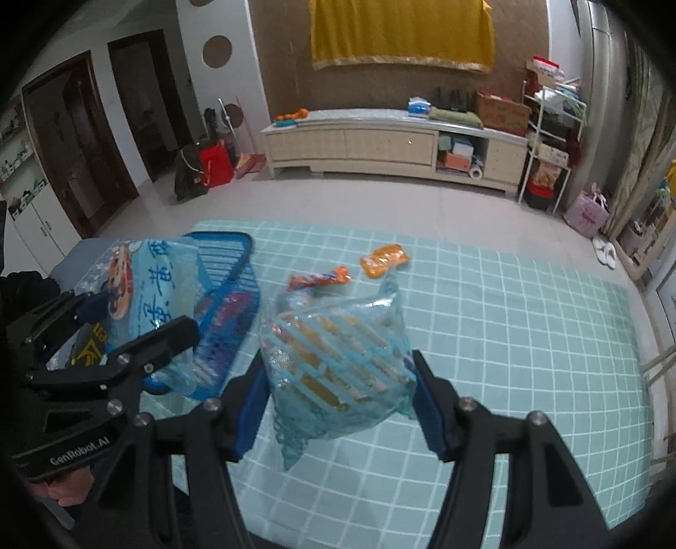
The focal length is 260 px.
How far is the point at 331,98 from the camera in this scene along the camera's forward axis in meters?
1.494

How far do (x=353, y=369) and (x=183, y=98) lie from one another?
3.824m

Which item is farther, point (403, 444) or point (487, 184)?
point (487, 184)

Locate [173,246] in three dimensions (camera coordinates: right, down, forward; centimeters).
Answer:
(-8.7, -2.1, 11.5)

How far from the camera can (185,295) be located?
0.124 metres

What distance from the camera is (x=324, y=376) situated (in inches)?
3.88

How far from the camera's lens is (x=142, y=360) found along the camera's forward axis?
0.295 feet

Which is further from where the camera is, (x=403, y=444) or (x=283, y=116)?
(x=283, y=116)

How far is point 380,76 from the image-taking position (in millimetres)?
1283

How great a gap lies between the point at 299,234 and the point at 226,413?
1.676ft

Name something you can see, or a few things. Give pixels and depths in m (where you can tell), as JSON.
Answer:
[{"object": "orange wrapper", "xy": [319, 277], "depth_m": 0.434}, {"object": "small orange packet", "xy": [385, 260], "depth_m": 0.477}, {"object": "clear blue-striped packet", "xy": [338, 355]}]

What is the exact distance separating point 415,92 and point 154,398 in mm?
1964

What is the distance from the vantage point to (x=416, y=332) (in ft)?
1.249

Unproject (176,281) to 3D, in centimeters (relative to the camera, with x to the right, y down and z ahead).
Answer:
(-8.7, -0.3, 11.8)

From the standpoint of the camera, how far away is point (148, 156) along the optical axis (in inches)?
105.20

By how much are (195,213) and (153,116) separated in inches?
108.03

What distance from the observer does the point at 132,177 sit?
1992 millimetres

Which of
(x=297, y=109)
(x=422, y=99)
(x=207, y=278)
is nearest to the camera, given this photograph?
(x=207, y=278)
